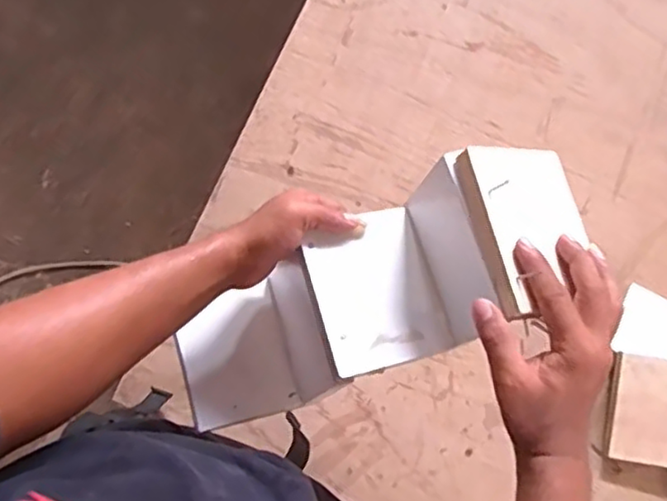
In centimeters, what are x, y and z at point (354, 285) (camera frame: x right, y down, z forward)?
(1.8, 3.0, 57.3)

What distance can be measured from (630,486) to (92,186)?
4.102 ft

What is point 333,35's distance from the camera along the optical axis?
2.833ft

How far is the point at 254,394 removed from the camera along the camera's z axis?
63.2 cm

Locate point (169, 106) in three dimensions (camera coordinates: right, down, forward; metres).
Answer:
(-0.388, -0.342, 1.558)

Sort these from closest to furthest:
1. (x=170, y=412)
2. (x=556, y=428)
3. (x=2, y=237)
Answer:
1. (x=556, y=428)
2. (x=170, y=412)
3. (x=2, y=237)

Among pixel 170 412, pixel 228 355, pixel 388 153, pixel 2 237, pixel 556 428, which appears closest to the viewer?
pixel 556 428

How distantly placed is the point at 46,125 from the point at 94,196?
0.192 metres

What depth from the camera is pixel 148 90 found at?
1.543m

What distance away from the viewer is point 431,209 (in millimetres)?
605

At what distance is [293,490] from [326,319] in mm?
140

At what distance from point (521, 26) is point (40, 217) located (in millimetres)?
1133

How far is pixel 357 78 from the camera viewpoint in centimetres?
85.7

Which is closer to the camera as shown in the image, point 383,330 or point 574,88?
point 383,330

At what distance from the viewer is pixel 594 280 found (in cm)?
48.5

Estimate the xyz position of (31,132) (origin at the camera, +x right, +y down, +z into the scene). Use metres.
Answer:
(-0.688, -0.269, 1.501)

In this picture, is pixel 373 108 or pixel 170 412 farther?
pixel 373 108

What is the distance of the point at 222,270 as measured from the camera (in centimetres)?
55.0

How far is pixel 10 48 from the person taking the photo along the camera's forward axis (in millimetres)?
1499

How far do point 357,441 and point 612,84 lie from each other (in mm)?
563

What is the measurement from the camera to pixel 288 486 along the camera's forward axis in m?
0.480

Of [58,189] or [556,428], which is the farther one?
[58,189]

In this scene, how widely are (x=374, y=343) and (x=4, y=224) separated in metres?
1.211
